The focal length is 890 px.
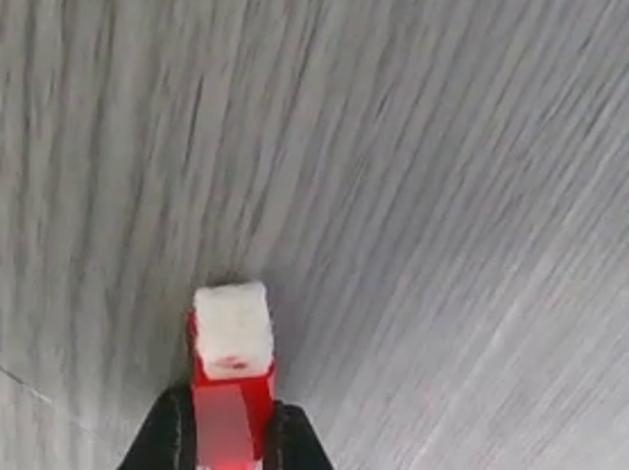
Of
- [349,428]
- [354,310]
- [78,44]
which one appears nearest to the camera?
[78,44]

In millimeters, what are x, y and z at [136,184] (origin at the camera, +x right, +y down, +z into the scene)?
(-22, -6, 109)

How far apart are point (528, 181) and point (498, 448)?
82 millimetres

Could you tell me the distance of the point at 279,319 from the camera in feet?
0.447

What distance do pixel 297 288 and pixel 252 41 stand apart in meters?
0.044

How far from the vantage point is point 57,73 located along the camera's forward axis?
0.094 meters

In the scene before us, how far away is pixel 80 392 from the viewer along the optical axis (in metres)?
0.137

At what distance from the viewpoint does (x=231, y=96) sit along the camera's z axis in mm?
103

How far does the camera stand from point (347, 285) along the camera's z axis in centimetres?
13.4

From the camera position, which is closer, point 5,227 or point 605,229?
point 5,227

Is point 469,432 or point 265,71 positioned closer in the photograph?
point 265,71

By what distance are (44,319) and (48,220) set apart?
20mm

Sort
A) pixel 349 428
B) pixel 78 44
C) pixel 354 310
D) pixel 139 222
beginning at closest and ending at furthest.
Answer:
pixel 78 44
pixel 139 222
pixel 354 310
pixel 349 428

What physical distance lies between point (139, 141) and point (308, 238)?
1.20 inches

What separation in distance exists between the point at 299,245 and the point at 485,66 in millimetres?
35

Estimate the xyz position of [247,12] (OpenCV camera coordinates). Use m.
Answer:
(-0.007, -0.023, 0.096)

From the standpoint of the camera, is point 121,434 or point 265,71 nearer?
point 265,71

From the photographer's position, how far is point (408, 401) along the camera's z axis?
16.4 centimetres

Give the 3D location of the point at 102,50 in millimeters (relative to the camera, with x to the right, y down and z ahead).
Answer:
(-22, -19, 94)

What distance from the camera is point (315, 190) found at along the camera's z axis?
118mm

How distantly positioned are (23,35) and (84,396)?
6.7 centimetres

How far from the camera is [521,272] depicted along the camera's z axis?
14.3 cm

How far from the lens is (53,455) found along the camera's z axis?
14.8 cm
